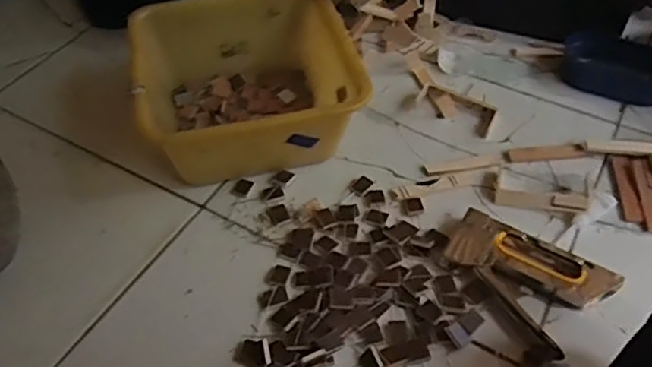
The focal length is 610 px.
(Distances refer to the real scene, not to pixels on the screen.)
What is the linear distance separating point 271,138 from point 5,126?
15.22 inches

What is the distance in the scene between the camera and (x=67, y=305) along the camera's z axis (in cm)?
63.1

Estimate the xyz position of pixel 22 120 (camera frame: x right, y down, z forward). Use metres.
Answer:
(-0.417, -0.087, 0.822)

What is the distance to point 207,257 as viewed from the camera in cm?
68.2

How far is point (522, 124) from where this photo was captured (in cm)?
82.5

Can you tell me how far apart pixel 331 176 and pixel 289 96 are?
151mm

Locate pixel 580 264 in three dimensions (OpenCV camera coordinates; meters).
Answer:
(0.269, 0.086, 0.665)

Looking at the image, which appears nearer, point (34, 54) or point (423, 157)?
point (423, 157)

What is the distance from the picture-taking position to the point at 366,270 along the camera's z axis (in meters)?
0.67

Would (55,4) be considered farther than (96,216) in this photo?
Yes

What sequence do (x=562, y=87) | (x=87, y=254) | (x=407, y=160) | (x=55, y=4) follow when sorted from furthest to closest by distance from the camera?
(x=55, y=4) → (x=562, y=87) → (x=407, y=160) → (x=87, y=254)

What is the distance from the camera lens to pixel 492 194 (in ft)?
2.46

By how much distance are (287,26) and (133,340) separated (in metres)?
0.47

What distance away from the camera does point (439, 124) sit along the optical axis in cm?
82.8

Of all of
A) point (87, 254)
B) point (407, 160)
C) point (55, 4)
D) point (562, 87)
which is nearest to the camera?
point (87, 254)

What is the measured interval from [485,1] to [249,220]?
20.68 inches

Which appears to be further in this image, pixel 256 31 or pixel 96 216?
pixel 256 31

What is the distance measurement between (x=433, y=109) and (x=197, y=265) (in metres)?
0.38

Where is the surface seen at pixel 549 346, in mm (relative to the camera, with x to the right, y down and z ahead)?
(217, 158, 610)

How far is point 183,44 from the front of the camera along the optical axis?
0.83 m

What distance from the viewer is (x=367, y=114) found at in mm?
839

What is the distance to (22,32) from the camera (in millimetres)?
956

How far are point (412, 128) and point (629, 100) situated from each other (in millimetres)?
303
